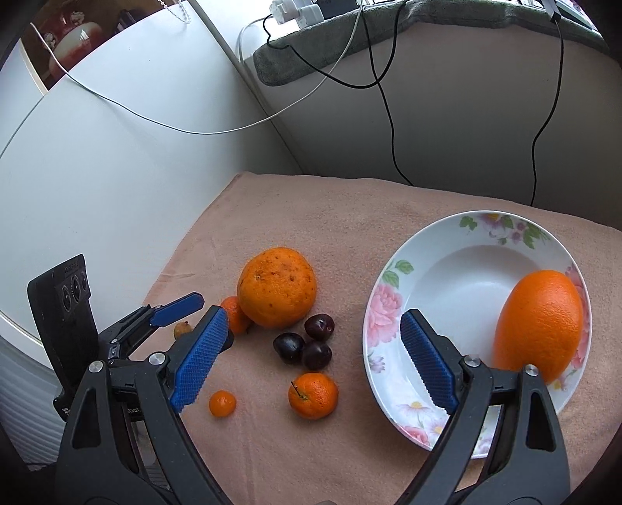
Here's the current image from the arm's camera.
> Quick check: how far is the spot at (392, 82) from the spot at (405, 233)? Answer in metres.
Approx. 0.221 m
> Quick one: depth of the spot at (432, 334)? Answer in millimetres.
Approx. 83 mm
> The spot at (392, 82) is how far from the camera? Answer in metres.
Approx. 0.263 m
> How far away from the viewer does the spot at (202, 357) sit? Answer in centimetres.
Approx. 7.8 cm
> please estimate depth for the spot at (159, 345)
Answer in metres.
Approx. 0.272 m
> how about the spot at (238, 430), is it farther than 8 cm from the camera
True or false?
True
